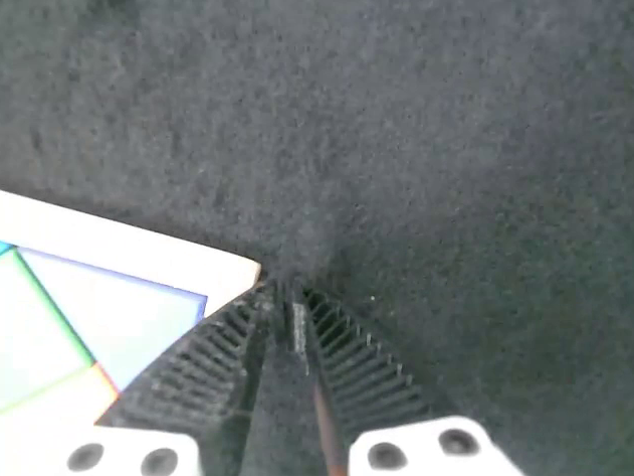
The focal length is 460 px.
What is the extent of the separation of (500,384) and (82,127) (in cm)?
13.0

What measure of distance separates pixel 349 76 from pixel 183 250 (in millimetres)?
60

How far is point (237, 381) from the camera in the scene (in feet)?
0.301

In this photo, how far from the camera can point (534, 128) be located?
0.112m

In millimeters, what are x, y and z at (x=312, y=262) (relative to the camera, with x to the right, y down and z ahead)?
(-1, 6, 121)

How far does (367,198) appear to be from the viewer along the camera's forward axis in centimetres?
11.7

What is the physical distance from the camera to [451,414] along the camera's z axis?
3.34 inches

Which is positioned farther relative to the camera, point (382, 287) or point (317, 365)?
point (382, 287)

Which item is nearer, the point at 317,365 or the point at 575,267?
the point at 317,365

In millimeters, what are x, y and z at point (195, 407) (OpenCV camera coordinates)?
(-23, 31, 86)

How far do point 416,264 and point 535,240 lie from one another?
0.101ft

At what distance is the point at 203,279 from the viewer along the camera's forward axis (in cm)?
11.8

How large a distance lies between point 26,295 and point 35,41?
6.4 cm

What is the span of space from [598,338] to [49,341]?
148 millimetres

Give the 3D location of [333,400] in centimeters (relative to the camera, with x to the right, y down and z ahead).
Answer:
(0.3, 3.1, 8.9)

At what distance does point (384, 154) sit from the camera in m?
0.114

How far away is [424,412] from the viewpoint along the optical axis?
8.5cm

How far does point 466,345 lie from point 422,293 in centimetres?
2.0

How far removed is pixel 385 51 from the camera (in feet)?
0.356

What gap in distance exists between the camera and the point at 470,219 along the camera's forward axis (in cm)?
11.8
